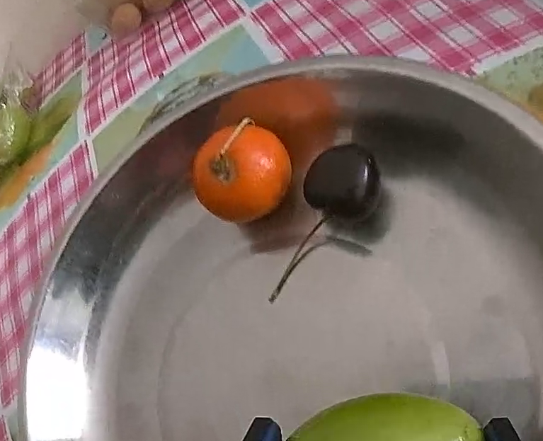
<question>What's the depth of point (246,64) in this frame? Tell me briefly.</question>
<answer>Somewhere near 8.9 inches.</answer>
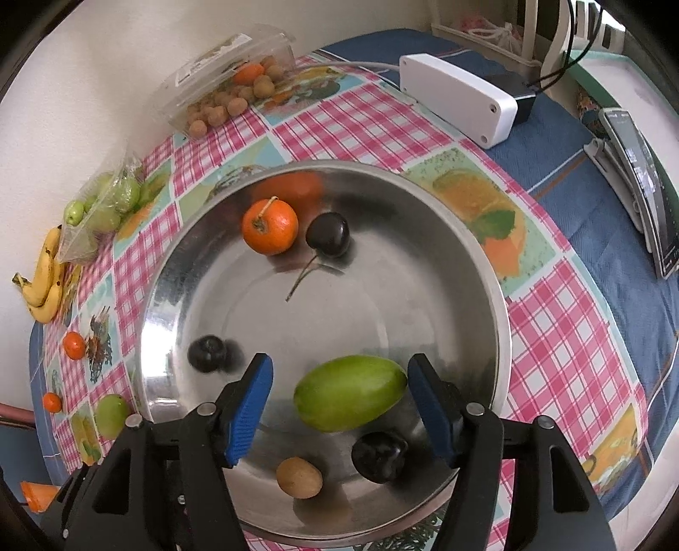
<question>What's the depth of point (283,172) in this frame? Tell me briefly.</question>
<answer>Somewhere near 6.2 inches.</answer>
